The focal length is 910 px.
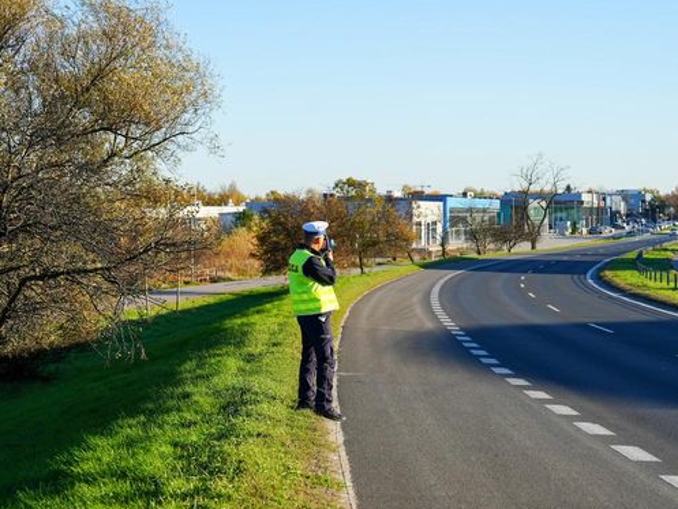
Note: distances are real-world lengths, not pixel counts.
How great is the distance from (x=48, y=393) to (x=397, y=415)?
13294 mm

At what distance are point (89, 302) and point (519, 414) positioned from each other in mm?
8444

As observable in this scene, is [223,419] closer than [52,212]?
Yes

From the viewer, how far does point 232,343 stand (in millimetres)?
18284

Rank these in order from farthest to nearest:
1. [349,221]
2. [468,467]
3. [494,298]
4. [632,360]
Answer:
[349,221] > [494,298] > [632,360] > [468,467]

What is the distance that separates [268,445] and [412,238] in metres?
62.9

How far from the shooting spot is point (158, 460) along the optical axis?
7.56 meters

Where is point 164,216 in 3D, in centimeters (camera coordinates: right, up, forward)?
(-318, 70, 1680)

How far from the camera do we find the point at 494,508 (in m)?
6.72

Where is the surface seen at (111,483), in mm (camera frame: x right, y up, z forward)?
(-1731, -1744, 7044)

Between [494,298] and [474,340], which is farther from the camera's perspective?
[494,298]

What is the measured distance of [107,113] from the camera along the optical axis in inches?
925

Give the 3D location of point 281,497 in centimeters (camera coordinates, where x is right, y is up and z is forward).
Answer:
(-41, -173, 653)

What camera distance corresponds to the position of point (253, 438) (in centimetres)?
825

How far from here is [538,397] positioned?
1235cm

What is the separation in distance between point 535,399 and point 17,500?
7060 mm

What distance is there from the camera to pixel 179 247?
598 inches

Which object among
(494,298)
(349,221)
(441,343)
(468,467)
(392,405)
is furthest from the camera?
(349,221)

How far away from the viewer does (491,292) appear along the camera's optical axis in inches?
1577

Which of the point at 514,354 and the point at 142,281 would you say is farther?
the point at 514,354

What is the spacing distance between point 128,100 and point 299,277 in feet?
53.1

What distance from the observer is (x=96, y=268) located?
14.1 meters

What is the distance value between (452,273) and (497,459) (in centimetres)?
5011
